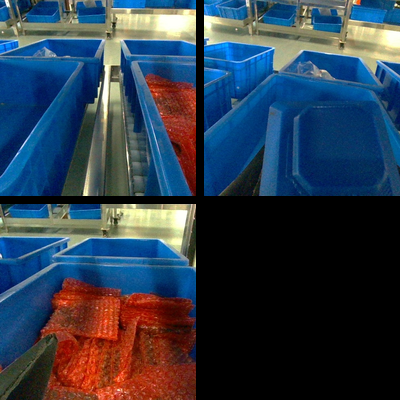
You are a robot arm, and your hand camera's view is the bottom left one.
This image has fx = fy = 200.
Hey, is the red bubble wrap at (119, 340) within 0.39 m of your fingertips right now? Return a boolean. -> true
